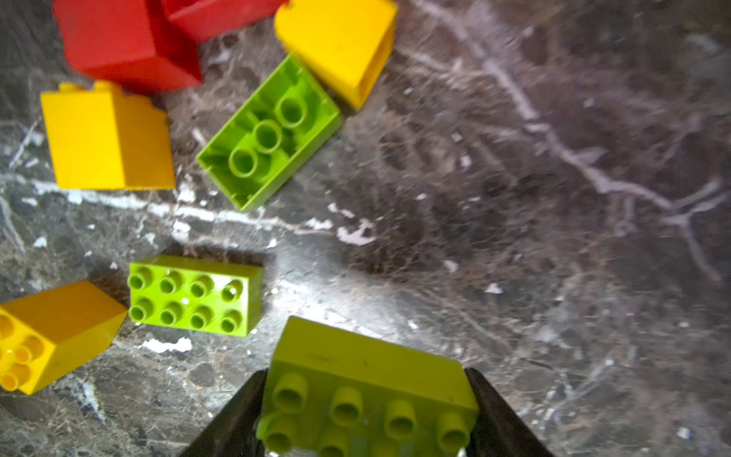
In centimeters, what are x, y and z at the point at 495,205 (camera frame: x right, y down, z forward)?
(7.4, -1.5, 14.2)

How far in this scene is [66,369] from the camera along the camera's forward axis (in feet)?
0.455

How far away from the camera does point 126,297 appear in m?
0.158

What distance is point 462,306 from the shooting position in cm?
15.1

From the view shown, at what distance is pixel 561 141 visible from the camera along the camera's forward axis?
0.445 ft

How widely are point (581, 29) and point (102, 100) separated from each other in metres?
0.226

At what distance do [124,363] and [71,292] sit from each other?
0.052 metres

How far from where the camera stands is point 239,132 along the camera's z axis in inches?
5.03

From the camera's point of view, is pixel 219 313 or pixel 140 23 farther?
pixel 219 313

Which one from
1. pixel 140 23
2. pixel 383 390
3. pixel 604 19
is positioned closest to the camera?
pixel 383 390

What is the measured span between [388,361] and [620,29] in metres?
0.184

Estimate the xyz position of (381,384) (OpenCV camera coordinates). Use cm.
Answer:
(0.5, 3.7, 6.7)

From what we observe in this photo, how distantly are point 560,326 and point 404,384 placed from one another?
0.134 meters

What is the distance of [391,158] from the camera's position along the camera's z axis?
0.140m

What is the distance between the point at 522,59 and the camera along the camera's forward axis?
13.0 cm

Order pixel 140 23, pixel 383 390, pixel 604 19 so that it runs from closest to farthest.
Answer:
1. pixel 383 390
2. pixel 140 23
3. pixel 604 19

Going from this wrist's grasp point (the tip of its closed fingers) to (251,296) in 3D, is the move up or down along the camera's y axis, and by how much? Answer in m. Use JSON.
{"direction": "up", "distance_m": 0.019}

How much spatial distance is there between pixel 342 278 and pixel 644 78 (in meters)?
0.184

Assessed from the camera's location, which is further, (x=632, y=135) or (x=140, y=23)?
(x=632, y=135)

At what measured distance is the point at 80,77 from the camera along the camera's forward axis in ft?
0.460

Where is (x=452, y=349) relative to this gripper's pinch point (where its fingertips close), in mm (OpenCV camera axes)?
(54, 14, 60)

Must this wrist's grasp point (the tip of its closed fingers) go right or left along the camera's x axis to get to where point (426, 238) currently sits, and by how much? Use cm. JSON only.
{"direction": "right", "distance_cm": 3.6}

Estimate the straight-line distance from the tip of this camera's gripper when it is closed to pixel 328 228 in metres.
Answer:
0.077

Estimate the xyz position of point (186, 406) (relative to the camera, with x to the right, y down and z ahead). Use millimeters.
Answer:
(-115, 105, 168)

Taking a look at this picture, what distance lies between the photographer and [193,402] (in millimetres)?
167

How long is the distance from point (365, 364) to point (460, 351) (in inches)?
4.19
